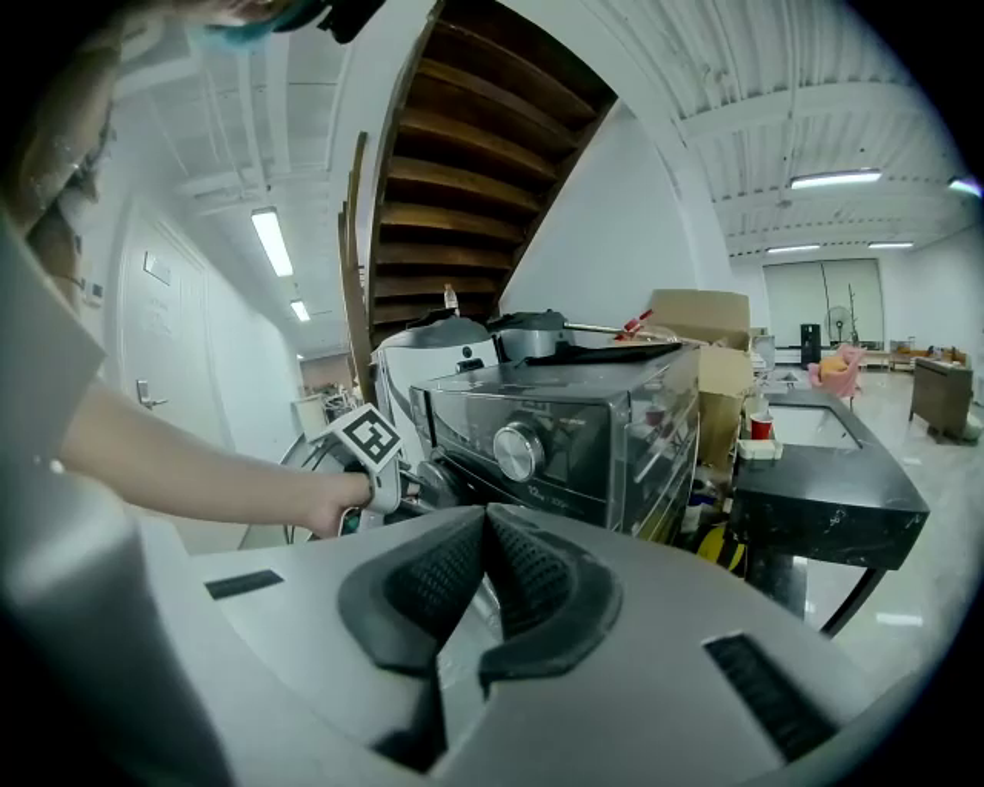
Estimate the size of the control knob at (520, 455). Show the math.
Physical size ≈ 6.2 cm
Edge pixels: (506, 426), (532, 478)
Size in pixels = √((532 − 506)² + (478 − 426)²) = 58 px
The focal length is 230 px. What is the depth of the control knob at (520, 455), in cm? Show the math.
Distance = focal length × physical size ÷ size in pixels = 230 × 6.2 ÷ 58 = 24.6 cm
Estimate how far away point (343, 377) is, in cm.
395.0
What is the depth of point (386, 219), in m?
1.11
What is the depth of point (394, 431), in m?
0.26
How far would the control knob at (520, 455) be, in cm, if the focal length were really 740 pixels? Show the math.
Distance = focal length × physical size ÷ size in pixels = 740 × 6.2 ÷ 58 = 79.1 cm
